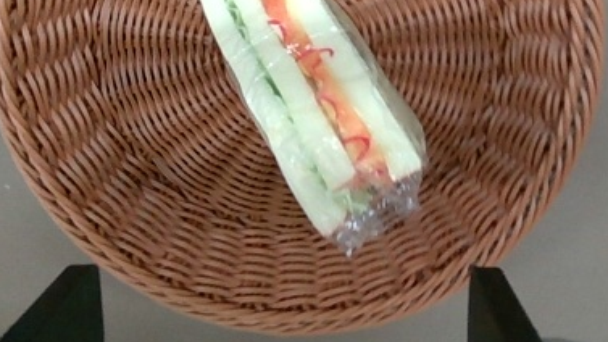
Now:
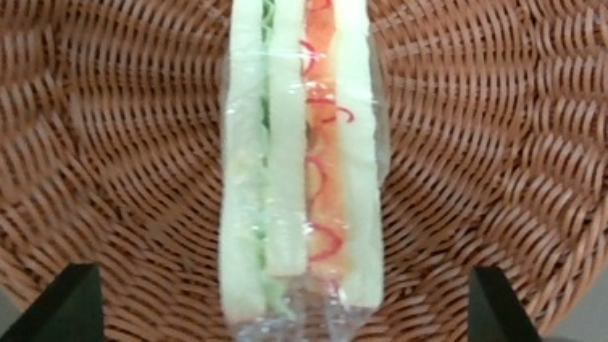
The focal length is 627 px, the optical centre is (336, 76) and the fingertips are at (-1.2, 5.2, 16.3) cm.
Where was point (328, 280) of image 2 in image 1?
[373, 171]
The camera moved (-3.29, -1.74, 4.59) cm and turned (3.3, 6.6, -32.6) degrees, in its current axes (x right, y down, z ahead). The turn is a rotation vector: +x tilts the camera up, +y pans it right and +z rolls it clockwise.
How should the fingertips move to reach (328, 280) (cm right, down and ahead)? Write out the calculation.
Same point in image 1: (373, 171)
Lens distortion: small
Without the rotation = (373, 171) rotated by (-3.3, -6.6, 32.6) degrees = (236, 192)
Parallax in x = 236 - 328 = -92 px
Pixels from centre = 236 - 336 = -100 px
Depth = (focal length × move right - pixels from centre × move ahead) / parallax = (627 × (-3.29) - (-100) × 4.59) / (-92) = (-2062.83 - (-459)) / (-92) = -1603.83 / (-92) = 17.4 cm
Right of the camera = (x - centre x) × depth / focal length = (328 - 336) × 17.4 / 627 = -0.2 cm
Down from the camera = (y - centre y) × depth / focal length = (280 - 76) × 17.4 / 627 = 5.7 cm
From the fingertips = (right, down, depth) - fingertips = (-0.2, 5.7, 17.4) - (-1.2, 5.2, 16.3) = (1.0, 0.5, 1.1) cm
Between the fingers? maybe
